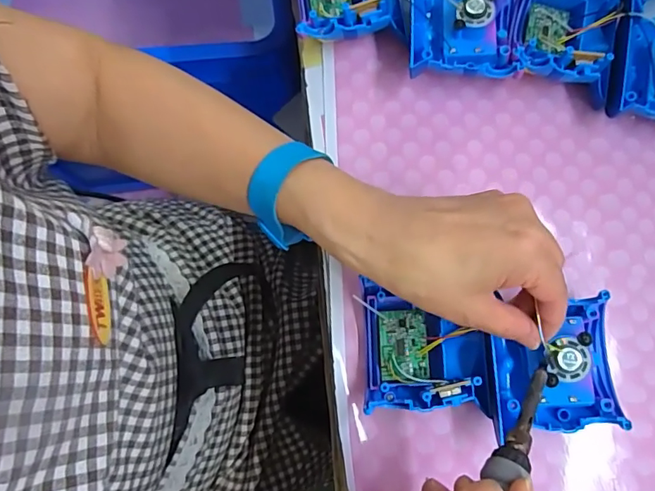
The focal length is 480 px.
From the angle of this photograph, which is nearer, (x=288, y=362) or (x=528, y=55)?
(x=528, y=55)

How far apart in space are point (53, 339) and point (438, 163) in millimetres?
254

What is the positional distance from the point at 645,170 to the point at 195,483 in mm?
434

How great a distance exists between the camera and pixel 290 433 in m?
0.487

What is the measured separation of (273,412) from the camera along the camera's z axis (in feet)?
1.460

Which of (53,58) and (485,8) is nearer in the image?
(53,58)

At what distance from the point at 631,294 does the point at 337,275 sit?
20.8cm

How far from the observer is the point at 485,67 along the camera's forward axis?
1.066 ft

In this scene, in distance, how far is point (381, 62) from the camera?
36.3cm

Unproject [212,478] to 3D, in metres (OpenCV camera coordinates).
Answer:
(-0.097, 0.204, 0.436)

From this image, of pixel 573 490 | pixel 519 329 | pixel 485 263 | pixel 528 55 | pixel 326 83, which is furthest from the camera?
pixel 326 83

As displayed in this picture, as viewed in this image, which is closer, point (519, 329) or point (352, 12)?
point (519, 329)

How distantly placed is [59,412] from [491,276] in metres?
0.199

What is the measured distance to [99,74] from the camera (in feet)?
0.914

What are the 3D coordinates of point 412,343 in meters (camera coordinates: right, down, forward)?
(0.055, 0.062, 0.299)

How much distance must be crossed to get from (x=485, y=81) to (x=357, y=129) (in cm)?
10.7

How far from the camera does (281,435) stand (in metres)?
0.488

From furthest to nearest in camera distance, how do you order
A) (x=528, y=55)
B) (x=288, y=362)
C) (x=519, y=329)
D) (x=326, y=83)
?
(x=288, y=362), (x=326, y=83), (x=528, y=55), (x=519, y=329)

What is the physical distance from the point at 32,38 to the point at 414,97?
23.1 cm

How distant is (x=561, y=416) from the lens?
0.279 meters

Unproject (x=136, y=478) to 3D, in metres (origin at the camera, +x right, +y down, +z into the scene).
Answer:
(-0.123, 0.154, 0.336)

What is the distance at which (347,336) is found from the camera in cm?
32.0

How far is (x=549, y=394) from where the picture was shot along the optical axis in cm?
28.0
